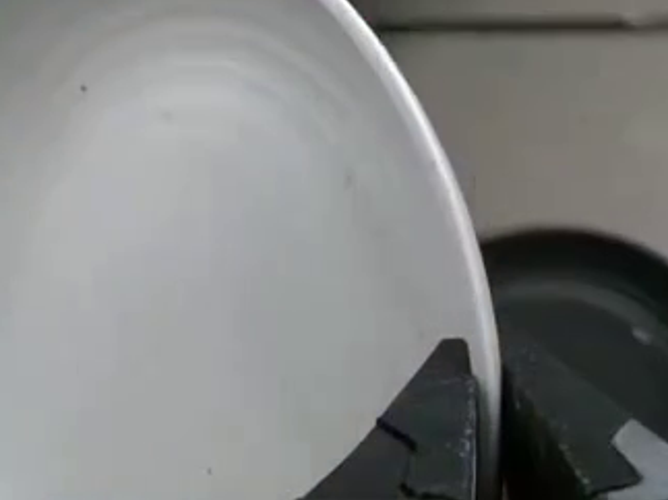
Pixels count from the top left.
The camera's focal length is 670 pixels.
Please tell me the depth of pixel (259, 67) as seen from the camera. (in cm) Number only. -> 13.9
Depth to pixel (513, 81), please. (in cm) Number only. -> 205.7
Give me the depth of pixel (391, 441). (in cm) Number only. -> 7.0
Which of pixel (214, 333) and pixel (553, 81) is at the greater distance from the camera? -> pixel (553, 81)
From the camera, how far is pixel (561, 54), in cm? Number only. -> 200.6
